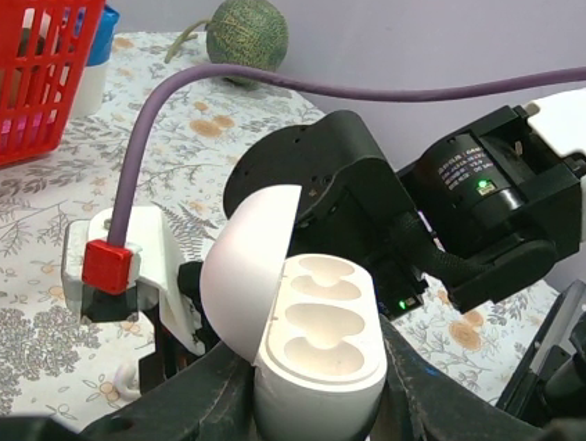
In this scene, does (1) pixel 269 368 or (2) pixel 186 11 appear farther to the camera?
(2) pixel 186 11

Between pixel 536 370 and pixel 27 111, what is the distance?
0.564 meters

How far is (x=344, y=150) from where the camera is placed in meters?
0.221

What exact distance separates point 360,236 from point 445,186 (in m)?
0.059

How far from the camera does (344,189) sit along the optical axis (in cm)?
22.0

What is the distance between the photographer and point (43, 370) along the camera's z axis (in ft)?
1.231

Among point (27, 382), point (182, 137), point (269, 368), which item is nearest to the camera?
point (269, 368)

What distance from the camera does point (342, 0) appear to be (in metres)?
0.863

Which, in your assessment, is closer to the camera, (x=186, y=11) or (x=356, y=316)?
(x=356, y=316)

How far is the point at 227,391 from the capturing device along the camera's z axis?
90mm

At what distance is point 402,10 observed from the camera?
2.664ft

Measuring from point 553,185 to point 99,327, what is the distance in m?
0.334

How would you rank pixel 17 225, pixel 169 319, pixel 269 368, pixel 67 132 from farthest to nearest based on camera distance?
pixel 67 132 > pixel 17 225 > pixel 169 319 > pixel 269 368

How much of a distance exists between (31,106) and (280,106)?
0.419 meters

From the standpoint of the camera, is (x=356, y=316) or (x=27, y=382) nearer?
(x=356, y=316)

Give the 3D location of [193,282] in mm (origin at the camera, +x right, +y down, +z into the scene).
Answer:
(-52, 33, 287)

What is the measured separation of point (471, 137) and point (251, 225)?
19.7 cm

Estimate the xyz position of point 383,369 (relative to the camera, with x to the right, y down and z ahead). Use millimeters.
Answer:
(17, 27, 97)

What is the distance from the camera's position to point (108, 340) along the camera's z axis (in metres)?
0.413

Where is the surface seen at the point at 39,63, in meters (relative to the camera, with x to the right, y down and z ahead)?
(-0.204, -0.126, 0.456)

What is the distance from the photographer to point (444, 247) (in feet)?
0.877

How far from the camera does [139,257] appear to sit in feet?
0.766
